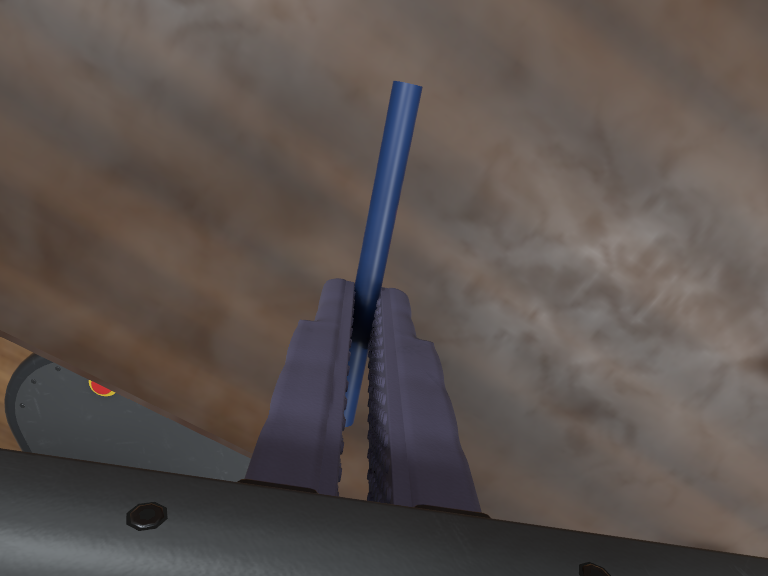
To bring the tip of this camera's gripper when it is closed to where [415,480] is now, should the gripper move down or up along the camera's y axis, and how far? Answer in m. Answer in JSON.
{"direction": "down", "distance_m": 0.026}

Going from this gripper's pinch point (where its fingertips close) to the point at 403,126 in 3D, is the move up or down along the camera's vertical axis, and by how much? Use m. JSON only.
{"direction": "up", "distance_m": 0.063}

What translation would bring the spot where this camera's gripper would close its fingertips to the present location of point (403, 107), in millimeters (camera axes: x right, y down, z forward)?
(15, -68, -33)

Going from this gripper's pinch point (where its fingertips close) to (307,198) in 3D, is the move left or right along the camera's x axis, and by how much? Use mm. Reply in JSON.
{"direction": "left", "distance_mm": 30}

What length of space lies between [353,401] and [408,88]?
0.384 ft

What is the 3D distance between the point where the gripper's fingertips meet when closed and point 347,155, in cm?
9.3

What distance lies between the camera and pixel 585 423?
31.6cm

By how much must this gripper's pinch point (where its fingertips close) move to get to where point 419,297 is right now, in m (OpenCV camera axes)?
(0.028, -0.004, 0.080)

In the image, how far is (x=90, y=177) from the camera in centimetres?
26.4

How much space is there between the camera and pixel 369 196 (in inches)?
10.63

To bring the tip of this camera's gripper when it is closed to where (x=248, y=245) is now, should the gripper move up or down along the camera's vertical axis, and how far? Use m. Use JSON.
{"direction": "up", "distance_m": 0.031}

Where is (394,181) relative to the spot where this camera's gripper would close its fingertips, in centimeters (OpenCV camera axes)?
(1.2, -4.6, -2.5)

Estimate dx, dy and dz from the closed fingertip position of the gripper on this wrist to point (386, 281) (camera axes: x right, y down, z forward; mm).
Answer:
(10, -13, 77)

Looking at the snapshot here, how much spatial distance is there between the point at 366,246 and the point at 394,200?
0.019 meters

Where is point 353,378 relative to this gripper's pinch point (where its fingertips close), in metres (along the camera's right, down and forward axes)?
(-0.003, 0.025, -0.001)

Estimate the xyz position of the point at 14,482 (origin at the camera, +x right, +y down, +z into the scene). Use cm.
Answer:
(-4.6, 2.4, 6.7)

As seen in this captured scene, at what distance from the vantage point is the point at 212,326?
0.955 ft

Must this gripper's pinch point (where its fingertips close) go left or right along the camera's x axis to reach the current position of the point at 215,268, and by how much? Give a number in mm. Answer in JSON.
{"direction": "left", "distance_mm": 80}

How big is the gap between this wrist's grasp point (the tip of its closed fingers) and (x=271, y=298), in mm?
94
